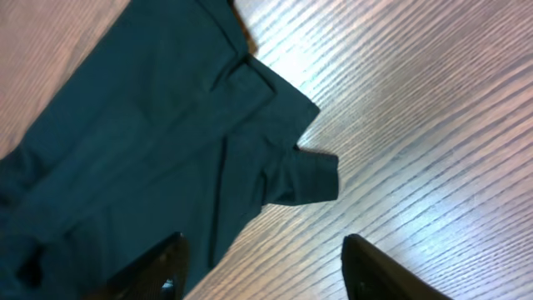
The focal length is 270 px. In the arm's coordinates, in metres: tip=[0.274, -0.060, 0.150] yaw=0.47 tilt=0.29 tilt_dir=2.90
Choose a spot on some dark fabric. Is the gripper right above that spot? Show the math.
Dark fabric: pixel (154, 155)
Where the gripper would land: (304, 145)
Gap right in the picture: about -0.155 m
Gap up in the picture: about -0.019 m
Picture right, in the arm's axes = (cos(yaw), sin(yaw)) = (cos(0.47), sin(0.47)) = (0.892, 0.453)
Picture up, in the arm's axes = (-sin(yaw), cos(yaw)) = (-0.453, 0.892)
Move = gap right * picture right + gap up * picture up = -0.155 * (0.892, 0.453) + (-0.019) * (-0.453, 0.892) = (-0.130, -0.087) m
Target = tip + move = (0.274, -0.060) + (-0.130, -0.087) = (0.144, -0.147) m
Length of the move = sqrt((-0.130)^2 + (-0.087)^2) = 0.156 m
Lined up (within 0.02 m)? 0.156 >= 0.02, so no
